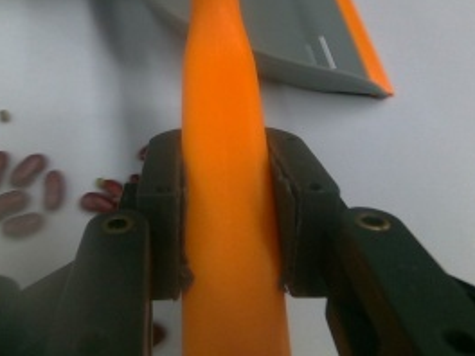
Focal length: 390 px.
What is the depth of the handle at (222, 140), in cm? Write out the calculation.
Physical size ≈ 1.9 cm
Endpoints: (182, 140), (265, 140)
Size in pixels = 265 − 182 = 83 px
Depth = focal length × physical size ÷ size in pixels = 390 × 1.9 ÷ 83 = 8.9 cm
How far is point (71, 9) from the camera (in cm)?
20.1
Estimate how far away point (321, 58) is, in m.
0.21
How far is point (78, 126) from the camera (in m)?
0.17
